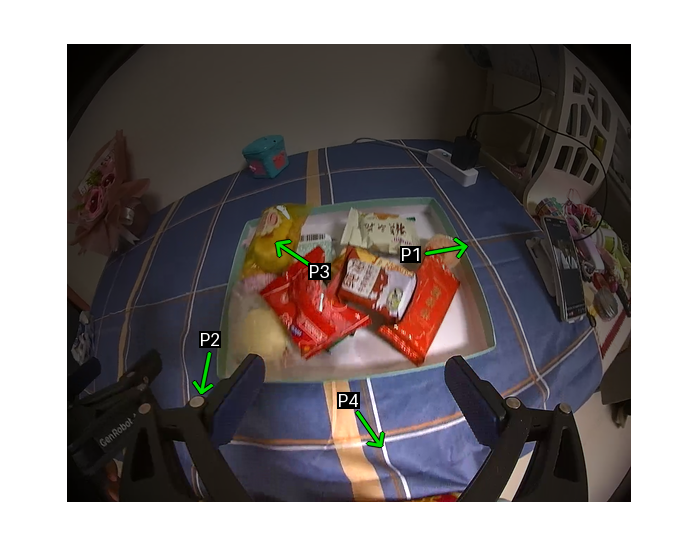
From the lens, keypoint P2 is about 20.3cm away.
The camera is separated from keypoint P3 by 21.2cm.
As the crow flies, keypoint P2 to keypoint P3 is 21.0cm.
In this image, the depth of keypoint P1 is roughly 28.2cm.
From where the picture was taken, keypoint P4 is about 17.0cm away.
